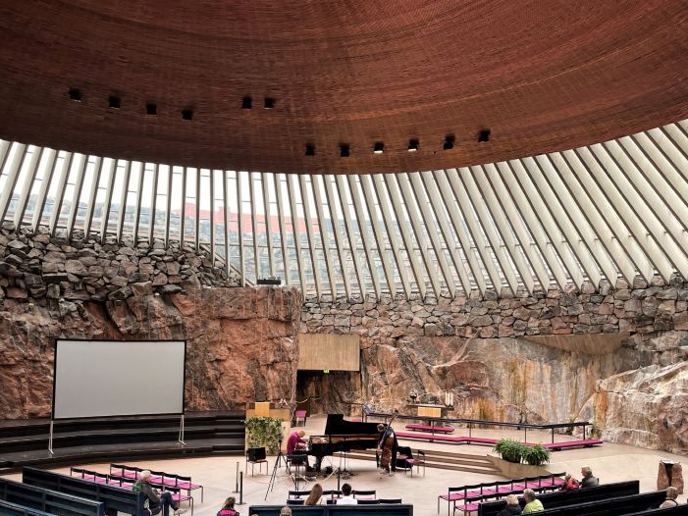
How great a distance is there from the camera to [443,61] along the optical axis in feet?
21.9

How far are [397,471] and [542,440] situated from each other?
4863 millimetres

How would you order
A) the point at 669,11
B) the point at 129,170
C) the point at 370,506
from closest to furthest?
the point at 669,11, the point at 370,506, the point at 129,170

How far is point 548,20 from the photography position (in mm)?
5809

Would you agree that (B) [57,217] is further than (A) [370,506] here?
Yes

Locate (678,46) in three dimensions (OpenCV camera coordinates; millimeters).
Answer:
(3069, -1940, 6029)

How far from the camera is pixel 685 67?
6.38m

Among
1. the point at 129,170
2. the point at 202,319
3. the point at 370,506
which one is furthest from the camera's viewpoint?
the point at 202,319

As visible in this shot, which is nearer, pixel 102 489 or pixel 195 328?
pixel 102 489

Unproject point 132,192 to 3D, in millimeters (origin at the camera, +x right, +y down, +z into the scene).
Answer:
(-5056, -1565, 16157)

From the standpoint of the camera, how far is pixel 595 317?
16849mm

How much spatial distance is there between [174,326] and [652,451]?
11440 mm

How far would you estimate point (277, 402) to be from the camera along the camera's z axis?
16.8 m

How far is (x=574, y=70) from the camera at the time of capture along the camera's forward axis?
21.8ft

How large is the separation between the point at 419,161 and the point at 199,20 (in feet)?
14.4

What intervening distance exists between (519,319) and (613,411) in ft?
12.1

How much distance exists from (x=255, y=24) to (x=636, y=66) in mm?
3686

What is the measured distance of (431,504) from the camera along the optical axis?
9.69 m

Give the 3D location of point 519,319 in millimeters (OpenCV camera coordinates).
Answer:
(4828, 1685, 18193)

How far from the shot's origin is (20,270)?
51.4 ft

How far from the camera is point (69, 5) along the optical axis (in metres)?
5.77

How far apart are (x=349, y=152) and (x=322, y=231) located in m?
8.18
